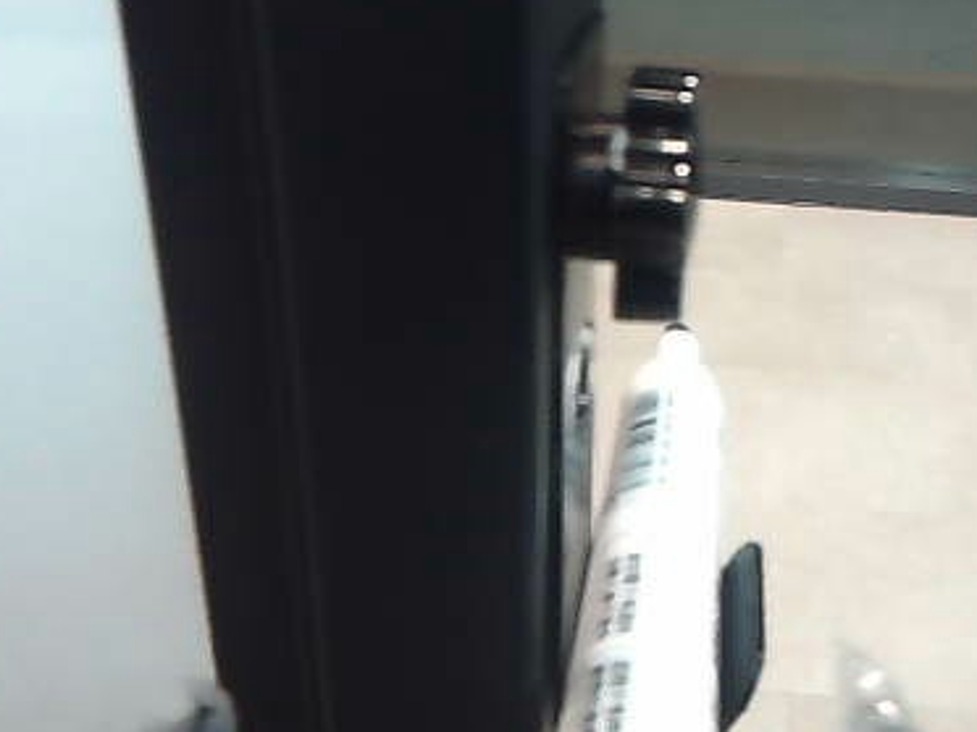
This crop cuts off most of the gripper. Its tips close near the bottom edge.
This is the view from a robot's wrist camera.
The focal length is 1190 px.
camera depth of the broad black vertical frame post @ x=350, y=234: 0.09 m
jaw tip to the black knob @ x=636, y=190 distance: 0.04 m
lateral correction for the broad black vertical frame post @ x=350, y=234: left
